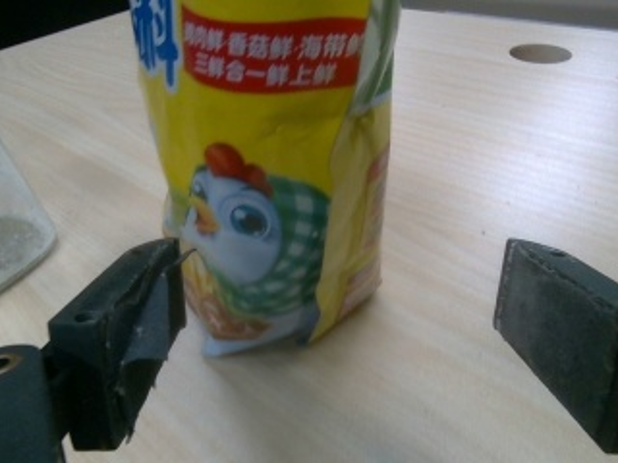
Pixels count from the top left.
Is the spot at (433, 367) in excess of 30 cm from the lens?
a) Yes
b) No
b) No
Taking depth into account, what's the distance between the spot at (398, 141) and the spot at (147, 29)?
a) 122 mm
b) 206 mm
b) 206 mm
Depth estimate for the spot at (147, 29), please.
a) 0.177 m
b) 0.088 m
b) 0.088 m
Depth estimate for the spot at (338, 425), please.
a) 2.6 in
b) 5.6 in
b) 5.6 in
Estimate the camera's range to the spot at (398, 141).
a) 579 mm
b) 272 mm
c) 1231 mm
b) 272 mm
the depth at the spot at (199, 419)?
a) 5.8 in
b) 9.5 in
a) 5.8 in
